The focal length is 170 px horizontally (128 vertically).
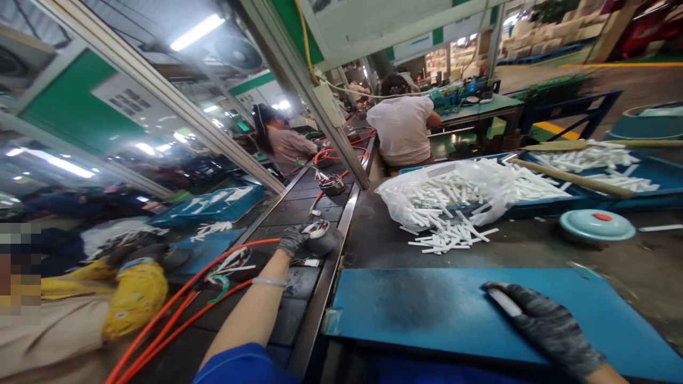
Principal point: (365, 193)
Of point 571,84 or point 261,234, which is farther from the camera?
point 571,84

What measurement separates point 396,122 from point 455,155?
0.821 m

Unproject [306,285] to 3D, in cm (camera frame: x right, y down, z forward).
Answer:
(-16.1, 33.3, 45.4)

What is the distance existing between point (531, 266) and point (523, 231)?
10.5 centimetres

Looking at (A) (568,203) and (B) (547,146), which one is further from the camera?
(B) (547,146)

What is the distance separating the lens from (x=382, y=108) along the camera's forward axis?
1030mm

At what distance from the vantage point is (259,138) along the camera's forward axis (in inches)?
53.79

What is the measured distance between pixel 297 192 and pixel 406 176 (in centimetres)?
75.9

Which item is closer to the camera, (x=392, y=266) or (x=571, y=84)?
(x=392, y=266)

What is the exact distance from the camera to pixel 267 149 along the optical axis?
55.40 inches

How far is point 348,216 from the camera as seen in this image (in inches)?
24.94

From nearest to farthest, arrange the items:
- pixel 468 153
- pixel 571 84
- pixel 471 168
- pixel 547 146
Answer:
pixel 471 168, pixel 547 146, pixel 571 84, pixel 468 153

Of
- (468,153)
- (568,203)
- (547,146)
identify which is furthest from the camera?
(468,153)

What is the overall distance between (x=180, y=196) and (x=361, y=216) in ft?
5.899

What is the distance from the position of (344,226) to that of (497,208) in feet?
1.455

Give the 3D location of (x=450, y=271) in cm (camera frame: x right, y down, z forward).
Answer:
(19.2, 23.4, 37.6)

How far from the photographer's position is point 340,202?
73.3 centimetres

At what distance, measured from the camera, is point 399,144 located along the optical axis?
110.5 cm

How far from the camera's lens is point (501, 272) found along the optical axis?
35.0cm

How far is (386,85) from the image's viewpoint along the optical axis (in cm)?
104.0

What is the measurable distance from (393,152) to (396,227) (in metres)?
0.838

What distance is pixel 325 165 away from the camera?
1.202 meters

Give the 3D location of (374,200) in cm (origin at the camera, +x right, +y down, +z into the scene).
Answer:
(3.8, 4.0, 67.4)
